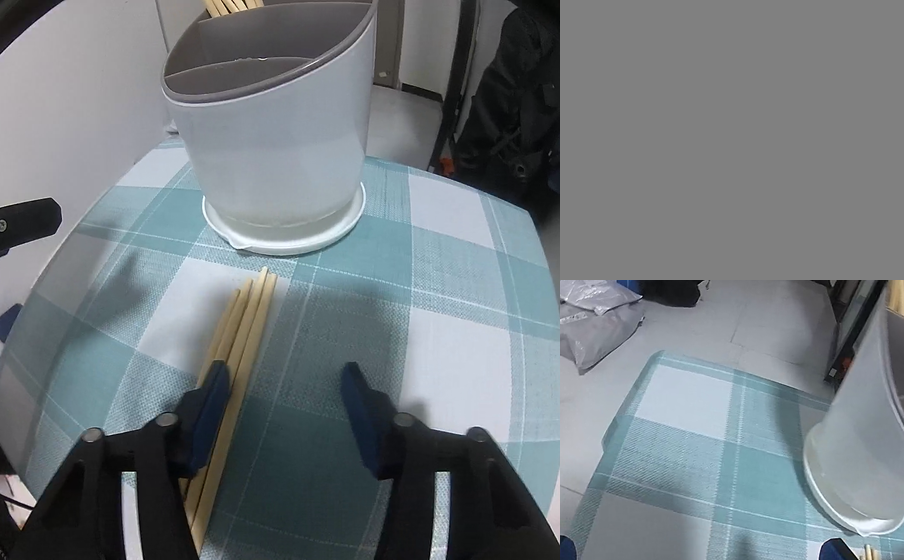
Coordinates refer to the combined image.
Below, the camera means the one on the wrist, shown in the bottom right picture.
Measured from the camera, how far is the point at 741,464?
222 mm

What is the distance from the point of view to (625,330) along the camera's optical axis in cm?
94.1

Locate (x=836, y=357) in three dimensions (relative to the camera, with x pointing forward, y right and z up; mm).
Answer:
(1032, 397, 241)

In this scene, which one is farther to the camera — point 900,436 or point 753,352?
point 753,352

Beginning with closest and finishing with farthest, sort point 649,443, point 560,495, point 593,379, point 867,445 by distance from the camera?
point 867,445 → point 649,443 → point 560,495 → point 593,379

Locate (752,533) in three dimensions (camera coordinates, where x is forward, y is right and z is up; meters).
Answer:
(0.185, 0.015, -0.076)

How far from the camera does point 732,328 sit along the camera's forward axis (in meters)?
1.219

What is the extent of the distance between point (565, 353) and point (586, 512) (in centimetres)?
85.6

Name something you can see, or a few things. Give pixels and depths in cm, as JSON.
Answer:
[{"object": "holder", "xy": [898, 431], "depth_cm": 14.0}]

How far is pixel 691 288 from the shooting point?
1.177 meters

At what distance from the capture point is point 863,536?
0.205m

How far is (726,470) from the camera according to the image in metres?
0.214

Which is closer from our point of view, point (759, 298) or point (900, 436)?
point (900, 436)

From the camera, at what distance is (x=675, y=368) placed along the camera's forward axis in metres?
0.277

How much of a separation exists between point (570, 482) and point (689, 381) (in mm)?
489

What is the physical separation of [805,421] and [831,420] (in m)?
0.078

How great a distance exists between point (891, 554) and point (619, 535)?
0.707 feet

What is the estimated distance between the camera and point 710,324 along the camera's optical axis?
1.195 meters
